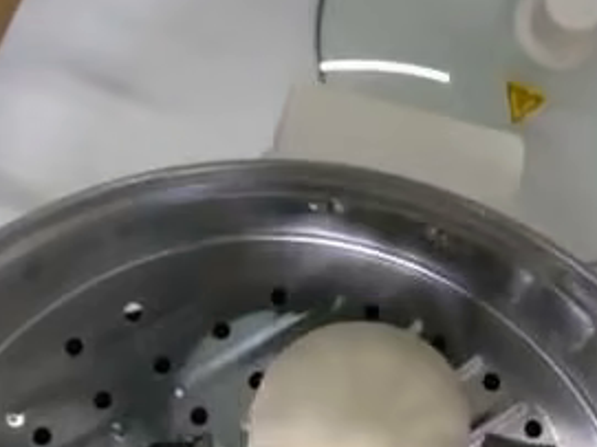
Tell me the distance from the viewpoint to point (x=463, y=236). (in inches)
Approximately 8.9 in.
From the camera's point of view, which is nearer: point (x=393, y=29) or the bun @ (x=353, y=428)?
The bun @ (x=353, y=428).
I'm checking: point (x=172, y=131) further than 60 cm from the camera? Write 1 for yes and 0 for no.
0
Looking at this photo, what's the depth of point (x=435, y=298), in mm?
Approximately 250 mm.
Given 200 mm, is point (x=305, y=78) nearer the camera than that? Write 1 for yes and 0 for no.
0
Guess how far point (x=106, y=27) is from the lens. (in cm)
Approximately 46.9 cm.
